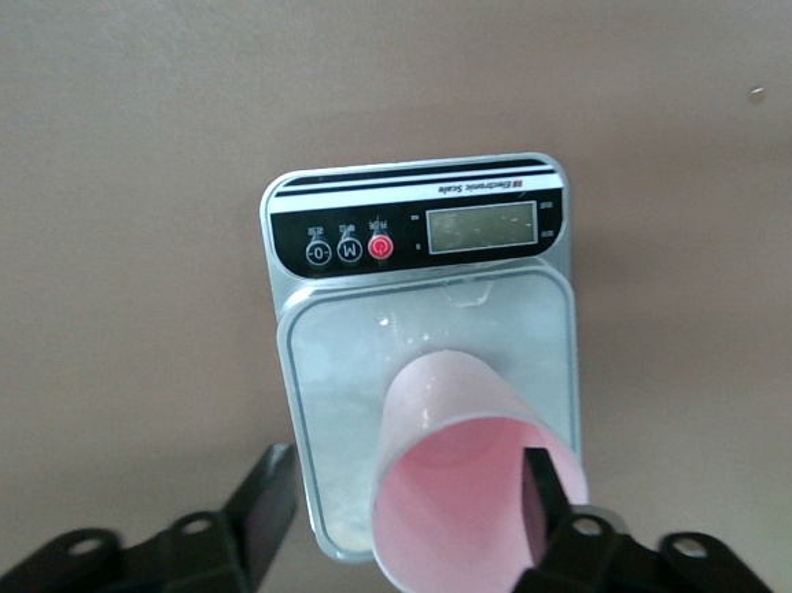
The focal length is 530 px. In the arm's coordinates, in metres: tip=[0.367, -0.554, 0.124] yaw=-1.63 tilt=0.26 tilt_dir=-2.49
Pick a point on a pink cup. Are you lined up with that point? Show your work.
Pink cup: pixel (460, 463)
Where the gripper would land: (403, 440)
Error right in the picture ≈ 0.034 m
Error up in the picture ≈ -0.060 m
Picture right, in the arm's axes = (cos(yaw), sin(yaw)) = (cos(-1.63), sin(-1.63)) = (-0.059, -0.998)
Picture up, in the arm's axes = (-sin(yaw), cos(yaw)) = (0.998, -0.059)
Move = error right × picture right + error up × picture up = 0.034 × (-0.059, -0.998) + (-0.060) × (0.998, -0.059) = (-0.062, -0.030) m
New position = tip + move = (0.367, -0.554) + (-0.062, -0.030) = (0.305, -0.584) m
Length of the move = √((-0.062)² + (-0.030)²) = 0.069 m
Lined up (within 0.02 m)? 0.069 ≥ 0.02, so no
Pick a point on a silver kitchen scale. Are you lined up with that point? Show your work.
Silver kitchen scale: pixel (411, 229)
Where the gripper would land: (403, 440)
Error right in the picture ≈ 0.016 m
Error up in the picture ≈ 0.053 m
Picture right, in the arm's axes = (cos(yaw), sin(yaw)) = (cos(-1.63), sin(-1.63)) = (-0.059, -0.998)
Picture up, in the arm's axes = (-sin(yaw), cos(yaw)) = (0.998, -0.059)
Move = error right × picture right + error up × picture up = 0.016 × (-0.059, -0.998) + 0.053 × (0.998, -0.059) = (0.052, -0.019) m
New position = tip + move = (0.367, -0.554) + (0.052, -0.019) = (0.419, -0.573) m
Length of the move = √(0.052² + (-0.019)²) = 0.055 m
Lined up (within 0.02 m)? 0.055 ≥ 0.02, so no
